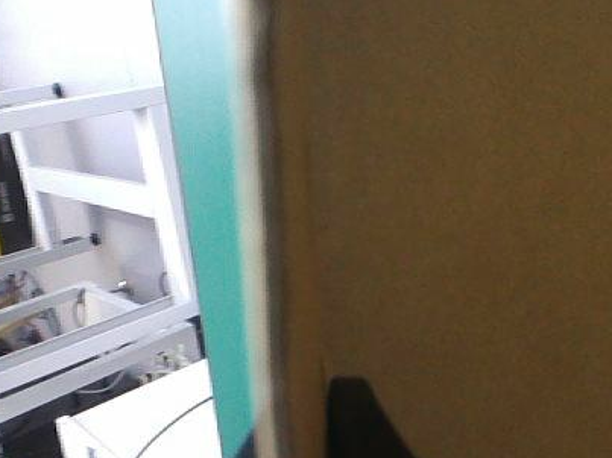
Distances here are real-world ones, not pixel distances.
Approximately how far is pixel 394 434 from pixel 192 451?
143.1 centimetres

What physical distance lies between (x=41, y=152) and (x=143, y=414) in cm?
176.3

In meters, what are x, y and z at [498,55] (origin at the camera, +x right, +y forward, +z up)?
(0.039, 0.154, 0.035)

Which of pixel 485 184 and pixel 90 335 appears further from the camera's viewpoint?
pixel 90 335

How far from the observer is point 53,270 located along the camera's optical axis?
10.988 ft

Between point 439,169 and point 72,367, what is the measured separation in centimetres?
205.6

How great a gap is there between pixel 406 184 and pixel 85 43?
7.642ft

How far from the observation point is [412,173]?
15.0 cm

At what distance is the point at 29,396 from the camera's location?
1946 millimetres

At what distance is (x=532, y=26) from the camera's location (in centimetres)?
15.6

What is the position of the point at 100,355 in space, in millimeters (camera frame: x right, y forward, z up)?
(-555, 2041, -344)

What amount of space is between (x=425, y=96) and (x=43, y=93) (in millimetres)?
2678

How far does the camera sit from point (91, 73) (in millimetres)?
2332

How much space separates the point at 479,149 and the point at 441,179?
0.036 feet

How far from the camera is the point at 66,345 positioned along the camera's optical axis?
6.429 ft

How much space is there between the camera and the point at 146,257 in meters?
2.623

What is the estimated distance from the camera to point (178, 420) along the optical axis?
152.1 centimetres

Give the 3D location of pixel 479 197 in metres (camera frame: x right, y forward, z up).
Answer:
(0.037, 0.160, 0.007)

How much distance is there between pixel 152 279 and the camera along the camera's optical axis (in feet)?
8.670
